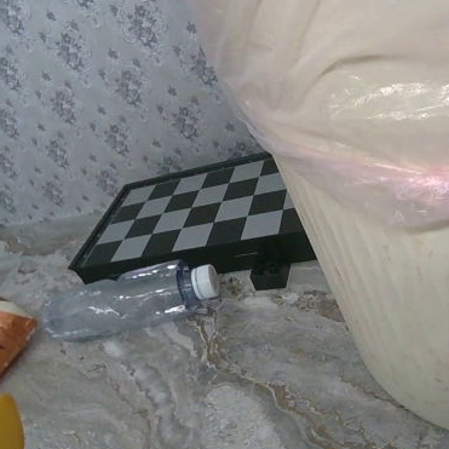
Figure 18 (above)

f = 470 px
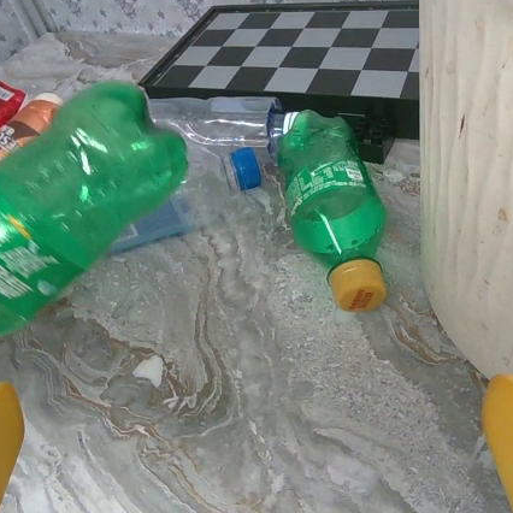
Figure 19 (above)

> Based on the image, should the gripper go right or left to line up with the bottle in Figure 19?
left
